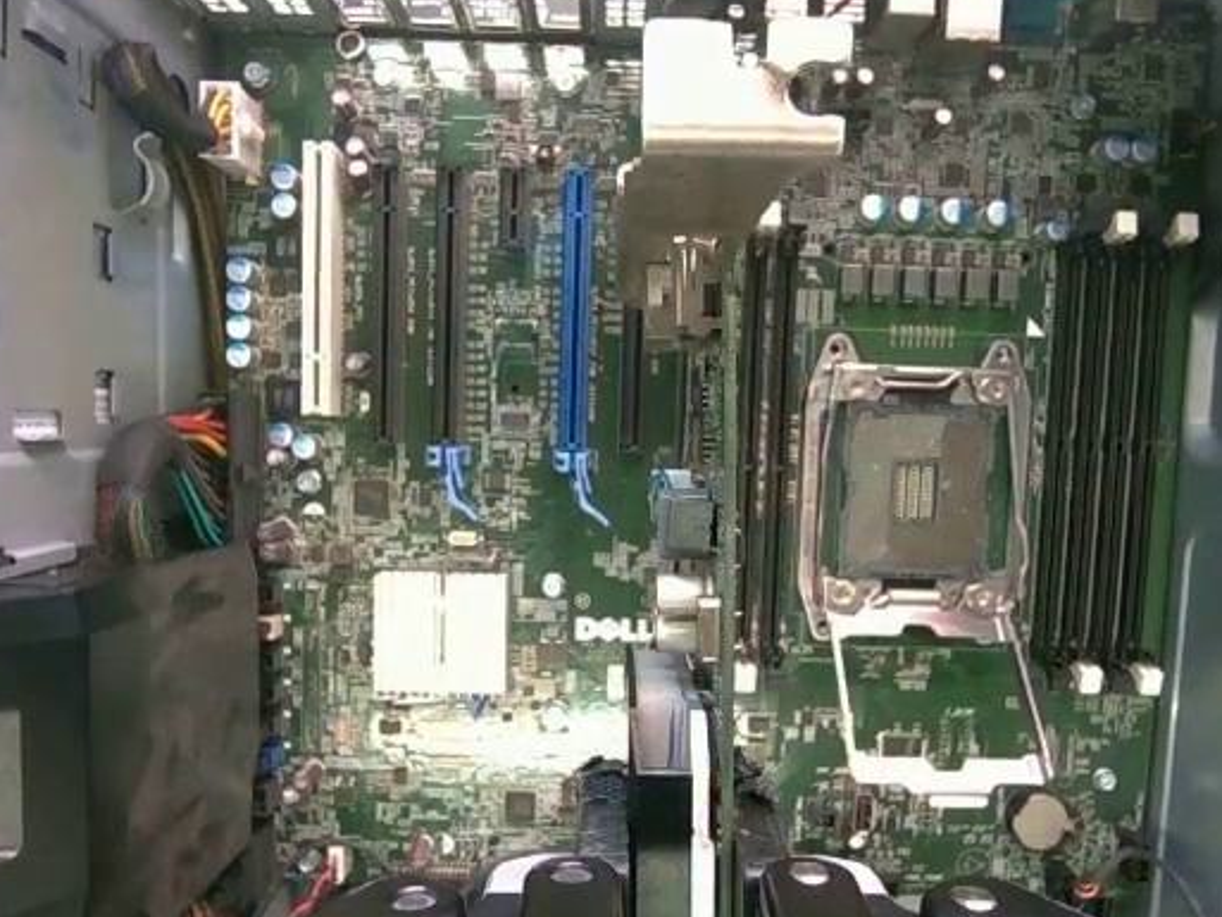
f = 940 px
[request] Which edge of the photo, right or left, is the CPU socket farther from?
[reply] Left.
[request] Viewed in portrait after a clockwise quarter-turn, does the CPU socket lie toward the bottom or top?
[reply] Bottom.
